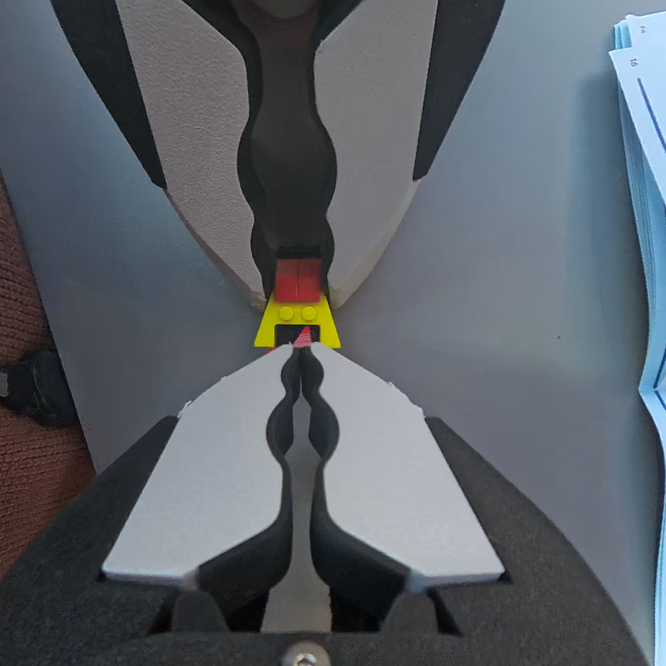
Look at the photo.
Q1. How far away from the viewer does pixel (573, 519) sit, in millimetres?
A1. Around 165 millimetres.

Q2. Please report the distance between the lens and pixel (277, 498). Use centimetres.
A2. 7 centimetres, roughly.

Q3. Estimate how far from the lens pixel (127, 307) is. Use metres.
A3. 0.17 metres, roughly.

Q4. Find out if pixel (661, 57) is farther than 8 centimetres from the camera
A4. yes

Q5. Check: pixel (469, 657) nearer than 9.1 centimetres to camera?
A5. yes

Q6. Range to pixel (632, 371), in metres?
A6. About 0.17 metres.

